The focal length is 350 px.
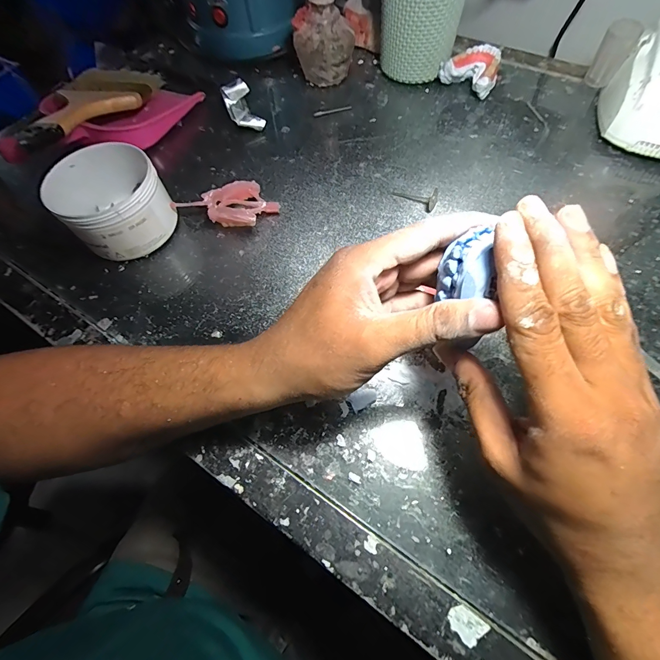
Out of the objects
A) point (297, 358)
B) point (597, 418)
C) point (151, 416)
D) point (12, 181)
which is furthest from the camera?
point (12, 181)

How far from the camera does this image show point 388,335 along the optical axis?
16.9 centimetres

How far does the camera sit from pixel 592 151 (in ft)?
1.22

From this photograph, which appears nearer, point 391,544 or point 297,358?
point 297,358

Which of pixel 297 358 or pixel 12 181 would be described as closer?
pixel 297 358

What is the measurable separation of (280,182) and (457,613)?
1.277ft

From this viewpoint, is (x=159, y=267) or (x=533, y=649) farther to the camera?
(x=159, y=267)

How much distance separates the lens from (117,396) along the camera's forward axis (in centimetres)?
20.6

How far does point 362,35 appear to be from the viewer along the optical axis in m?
0.47

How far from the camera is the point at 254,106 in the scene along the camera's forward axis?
1.422 feet

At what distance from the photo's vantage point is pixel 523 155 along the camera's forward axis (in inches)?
14.67

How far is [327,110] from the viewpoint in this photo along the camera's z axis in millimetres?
424

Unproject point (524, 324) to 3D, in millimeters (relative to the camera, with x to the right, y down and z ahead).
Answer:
(84, -2, 149)

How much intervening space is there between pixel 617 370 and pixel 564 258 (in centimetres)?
5.3

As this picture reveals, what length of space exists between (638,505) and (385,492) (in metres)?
0.13

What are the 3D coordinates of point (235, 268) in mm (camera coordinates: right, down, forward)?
(-88, -57, 321)

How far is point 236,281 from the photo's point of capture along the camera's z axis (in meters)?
0.32

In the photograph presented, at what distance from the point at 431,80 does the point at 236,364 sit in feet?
1.45

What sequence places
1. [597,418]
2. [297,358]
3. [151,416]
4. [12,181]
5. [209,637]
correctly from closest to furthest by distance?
[597,418]
[297,358]
[151,416]
[209,637]
[12,181]

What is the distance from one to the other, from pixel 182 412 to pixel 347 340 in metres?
0.11

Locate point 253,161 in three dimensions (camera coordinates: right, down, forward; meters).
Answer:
(-0.086, -0.190, 0.388)

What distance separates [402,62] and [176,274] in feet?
1.21

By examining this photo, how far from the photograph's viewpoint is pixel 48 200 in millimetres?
296
